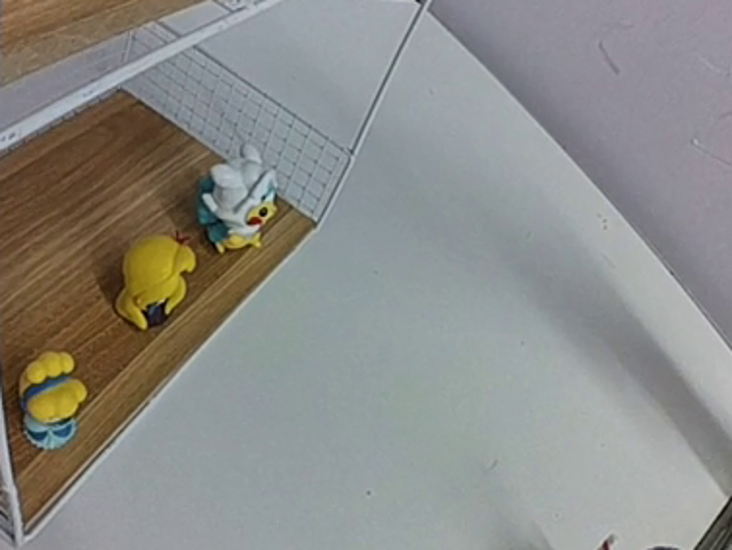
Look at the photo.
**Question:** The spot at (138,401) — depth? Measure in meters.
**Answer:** 0.333 m

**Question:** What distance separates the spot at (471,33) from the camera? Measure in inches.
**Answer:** 33.7 in

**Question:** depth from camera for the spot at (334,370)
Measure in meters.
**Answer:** 0.412 m

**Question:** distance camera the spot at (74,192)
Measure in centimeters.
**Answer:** 39.9 cm

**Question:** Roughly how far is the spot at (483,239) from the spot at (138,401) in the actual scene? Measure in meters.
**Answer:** 0.336 m

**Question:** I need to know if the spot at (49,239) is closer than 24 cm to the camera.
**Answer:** no

